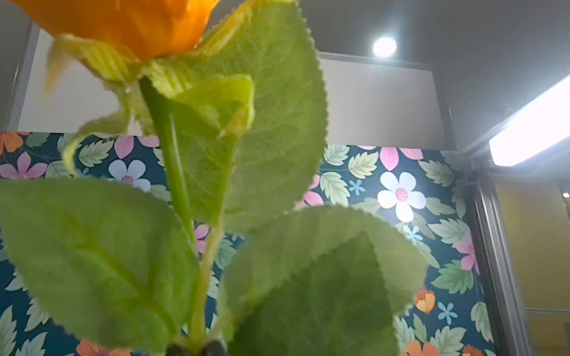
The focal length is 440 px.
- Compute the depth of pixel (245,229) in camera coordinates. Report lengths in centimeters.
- 9.9 centimeters
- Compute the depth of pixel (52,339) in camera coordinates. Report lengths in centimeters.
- 68.1 centimeters
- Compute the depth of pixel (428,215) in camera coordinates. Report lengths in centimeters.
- 88.2 centimeters
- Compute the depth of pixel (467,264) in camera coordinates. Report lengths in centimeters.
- 87.1 centimeters
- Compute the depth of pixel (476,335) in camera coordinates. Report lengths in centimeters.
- 83.7 centimeters
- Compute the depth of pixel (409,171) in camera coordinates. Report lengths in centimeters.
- 90.1 centimeters
